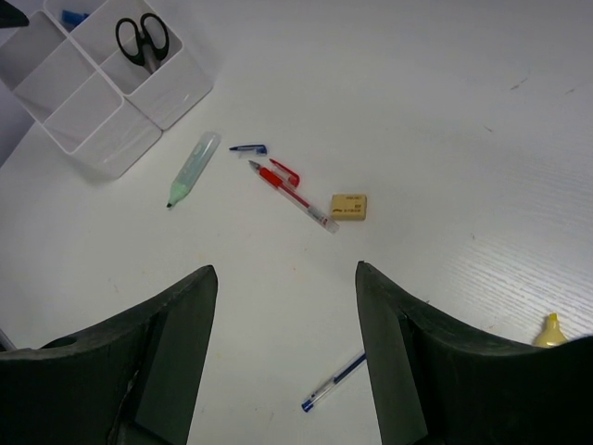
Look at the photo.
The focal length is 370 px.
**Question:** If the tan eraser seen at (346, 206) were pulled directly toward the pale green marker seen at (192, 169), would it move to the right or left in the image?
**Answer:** left

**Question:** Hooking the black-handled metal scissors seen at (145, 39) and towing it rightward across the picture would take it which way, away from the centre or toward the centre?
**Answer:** toward the centre

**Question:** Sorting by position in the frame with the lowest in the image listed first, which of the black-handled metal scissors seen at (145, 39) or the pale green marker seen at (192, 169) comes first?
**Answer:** the pale green marker

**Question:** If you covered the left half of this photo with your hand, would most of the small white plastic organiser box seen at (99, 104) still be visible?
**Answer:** no

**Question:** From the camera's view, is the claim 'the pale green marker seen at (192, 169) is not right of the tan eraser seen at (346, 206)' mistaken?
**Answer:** no

